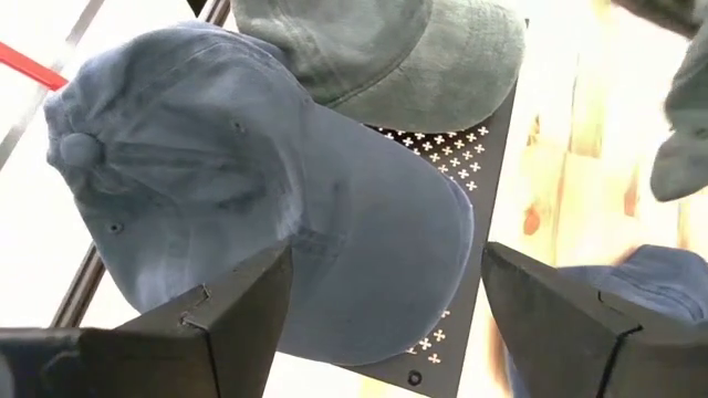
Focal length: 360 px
Prompt: If the gripper drifted off the hat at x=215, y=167 and ended up over the top button at x=80, y=147, which way did it drift, left or right?
Response: left

Prompt: To push the hat toward the top button at x=80, y=147, which side of the hat does my hand go on, left or right, from the camera's view?
Response: right

Prompt: To look directly at the cloth at x=659, y=278, should a person facing the camera head-on turn left or right?
Response: left

